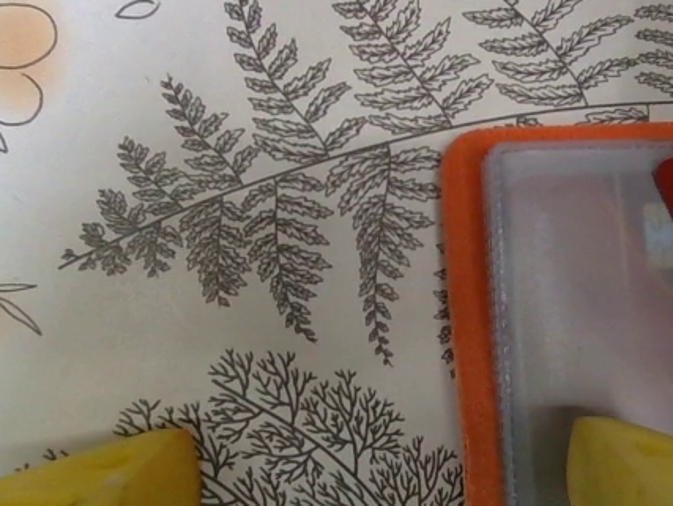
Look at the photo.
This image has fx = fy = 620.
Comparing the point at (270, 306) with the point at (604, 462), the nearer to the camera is the point at (604, 462).
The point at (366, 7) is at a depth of 4.0 in.
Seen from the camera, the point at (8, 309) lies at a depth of 3.8 in.
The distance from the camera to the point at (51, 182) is 3.9 in.
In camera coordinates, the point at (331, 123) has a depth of 4.0 in.
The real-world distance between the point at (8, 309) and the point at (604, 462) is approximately 3.5 in.
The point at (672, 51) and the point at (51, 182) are 4.3 in apart.
